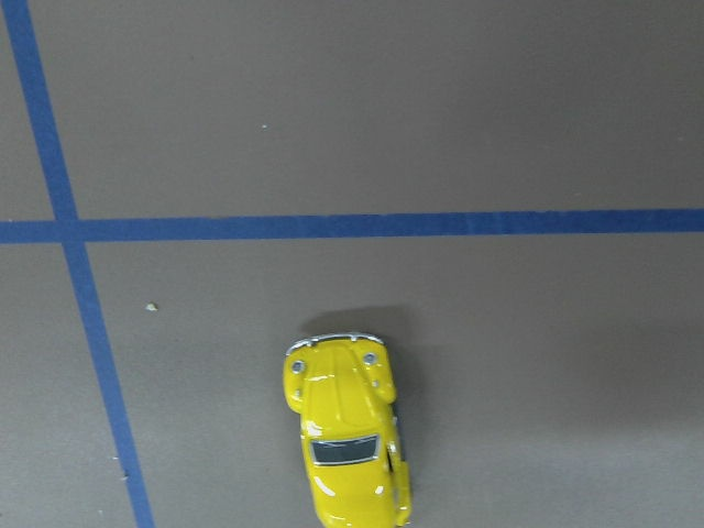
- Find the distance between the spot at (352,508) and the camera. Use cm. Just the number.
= 21.9
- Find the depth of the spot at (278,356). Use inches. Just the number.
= 9.4
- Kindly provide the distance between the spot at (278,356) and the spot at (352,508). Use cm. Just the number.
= 7.3
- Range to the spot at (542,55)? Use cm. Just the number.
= 18.8
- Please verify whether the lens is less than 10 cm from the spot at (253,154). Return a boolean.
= false
